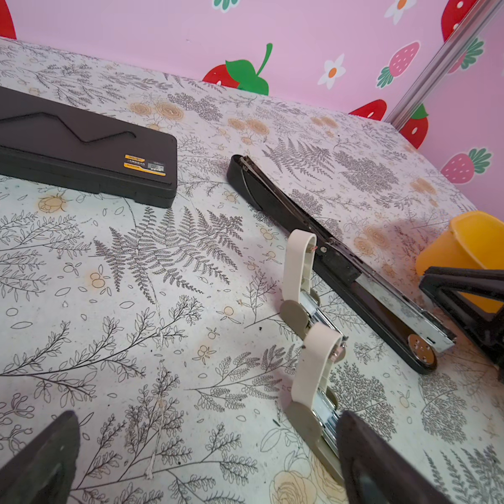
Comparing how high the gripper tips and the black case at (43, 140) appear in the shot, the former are lower.
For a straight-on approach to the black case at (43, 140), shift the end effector 142 millimetres left and 67 millimetres up.
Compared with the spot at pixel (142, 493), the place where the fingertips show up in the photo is higher.
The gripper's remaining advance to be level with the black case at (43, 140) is 205 millimetres.
